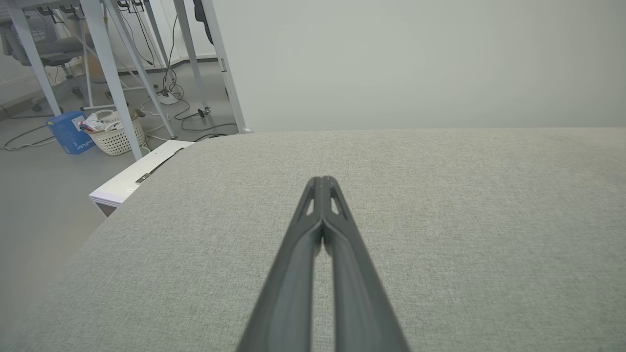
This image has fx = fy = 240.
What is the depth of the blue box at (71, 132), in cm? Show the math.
Real size ≈ 22.8 cm
Edge pixels: (63, 114), (80, 152)
Size in the image = √((80 − 63)² + (152 − 114)²) = 42 px
Distance = focal length × real size ÷ size in the image = 240 × 22.8 ÷ 42 = 130.3 cm
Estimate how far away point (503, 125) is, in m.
0.634
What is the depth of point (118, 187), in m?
0.717
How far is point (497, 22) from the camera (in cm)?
50.3
